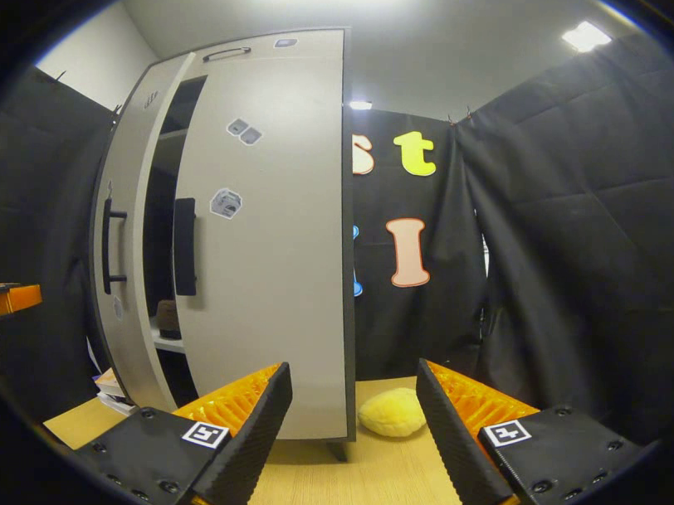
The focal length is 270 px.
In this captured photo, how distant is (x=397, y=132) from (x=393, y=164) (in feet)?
0.723

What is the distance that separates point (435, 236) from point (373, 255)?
0.981 ft

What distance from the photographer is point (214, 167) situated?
1.104 ft

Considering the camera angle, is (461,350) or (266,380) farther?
(461,350)

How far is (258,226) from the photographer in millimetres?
342

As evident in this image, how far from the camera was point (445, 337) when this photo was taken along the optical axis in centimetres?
99.5

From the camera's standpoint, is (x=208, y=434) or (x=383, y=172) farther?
(x=383, y=172)

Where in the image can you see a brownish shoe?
[168,315]

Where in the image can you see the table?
(353, 481)

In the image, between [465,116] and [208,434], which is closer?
[208,434]

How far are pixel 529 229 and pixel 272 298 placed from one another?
0.844 m

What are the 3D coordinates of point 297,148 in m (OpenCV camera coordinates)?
(-0.059, -0.171, 0.355)

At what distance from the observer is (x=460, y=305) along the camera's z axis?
39.06 inches

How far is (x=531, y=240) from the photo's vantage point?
0.716 metres

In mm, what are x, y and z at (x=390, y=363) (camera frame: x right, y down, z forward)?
(218, 530, 1009)

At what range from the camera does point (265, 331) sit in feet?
1.102

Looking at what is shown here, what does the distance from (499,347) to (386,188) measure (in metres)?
0.881

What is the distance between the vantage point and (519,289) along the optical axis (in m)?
0.754

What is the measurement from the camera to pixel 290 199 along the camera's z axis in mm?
350
